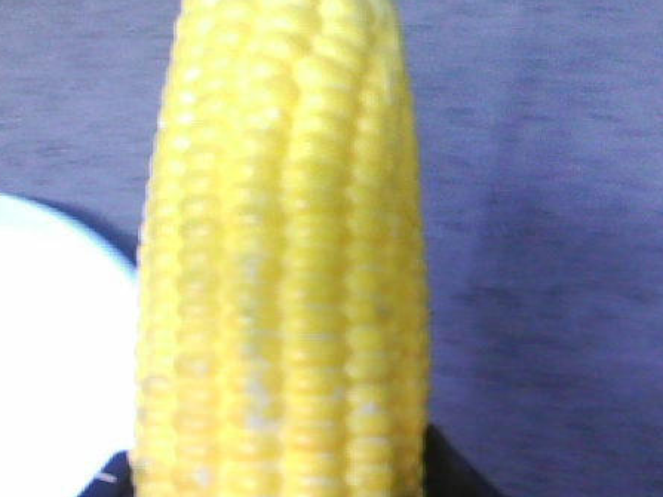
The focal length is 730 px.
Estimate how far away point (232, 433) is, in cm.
9.2
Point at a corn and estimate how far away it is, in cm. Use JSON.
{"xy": [282, 364], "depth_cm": 9.3}
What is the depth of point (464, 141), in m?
0.247
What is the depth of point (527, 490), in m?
0.220
